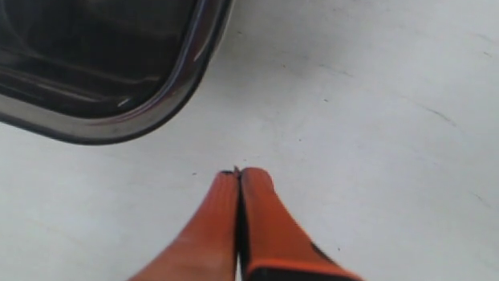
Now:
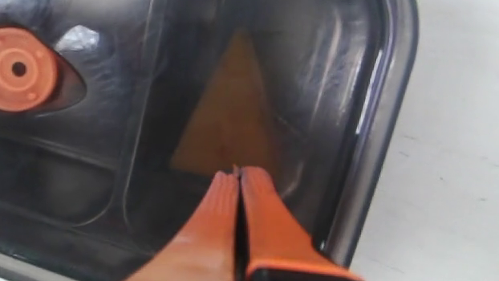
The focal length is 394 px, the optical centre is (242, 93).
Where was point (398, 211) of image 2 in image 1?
[348, 9]
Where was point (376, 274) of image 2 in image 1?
[326, 80]
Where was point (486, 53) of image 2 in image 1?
out of view
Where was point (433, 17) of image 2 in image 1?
out of view
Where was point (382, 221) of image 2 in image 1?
[332, 22]
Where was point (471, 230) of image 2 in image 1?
[423, 24]
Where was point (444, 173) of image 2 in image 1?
out of view
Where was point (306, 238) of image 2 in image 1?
on the gripper
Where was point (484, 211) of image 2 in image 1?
[438, 1]
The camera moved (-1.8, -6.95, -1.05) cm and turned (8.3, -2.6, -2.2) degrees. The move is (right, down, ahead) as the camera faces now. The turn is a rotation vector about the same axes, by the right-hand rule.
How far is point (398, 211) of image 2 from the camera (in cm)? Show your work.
Same point in image 1: (348, 9)
Lens distortion: small
With the camera's turn undone = (348, 9) rotated by (-8.3, 2.6, 2.2) degrees = (367, 71)
Shift in y = 71 - 211 = -140 px
Pixels from centre = 71 - 93 = -22 px
Depth = (focal length * move down - pixels from centre * move ahead) / shift = (394 * (-6.95) - (-22) * (-1.05)) / (-140) = (-2738.3 - 23.1) / (-140) = -2761.4 / (-140) = 19.7 cm
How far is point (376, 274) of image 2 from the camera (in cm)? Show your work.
Same point in image 1: (326, 80)
Lens distortion: small
With the camera's turn undone = (326, 80) rotated by (-8.3, 2.6, 2.2) degrees = (345, 141)
Shift in y = 141 - 274 = -133 px
Pixels from centre = 141 - 93 = 48 px
Depth = (focal length * move down - pixels from centre * move ahead) / shift = (394 * (-6.95) - 48 * (-1.05)) / (-133) = (-2738.3 - (-50.4)) / (-133) = -2687.9 / (-133) = 20.2 cm
